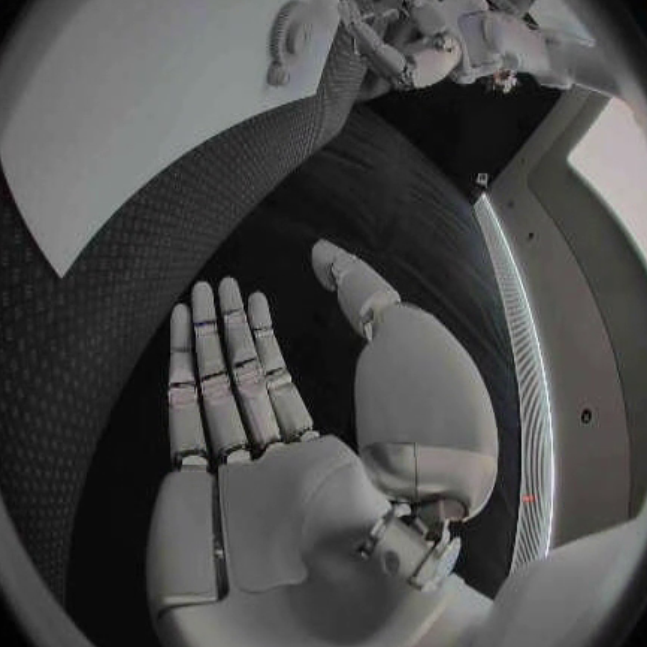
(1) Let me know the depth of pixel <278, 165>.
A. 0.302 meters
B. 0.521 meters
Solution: A
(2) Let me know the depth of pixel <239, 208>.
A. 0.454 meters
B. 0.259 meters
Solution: B
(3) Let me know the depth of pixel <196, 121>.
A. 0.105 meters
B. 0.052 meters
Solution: A
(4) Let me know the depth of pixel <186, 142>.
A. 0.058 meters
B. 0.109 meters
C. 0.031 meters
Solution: B
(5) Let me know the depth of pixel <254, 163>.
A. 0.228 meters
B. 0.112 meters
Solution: A
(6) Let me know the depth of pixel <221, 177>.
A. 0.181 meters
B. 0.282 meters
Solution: A
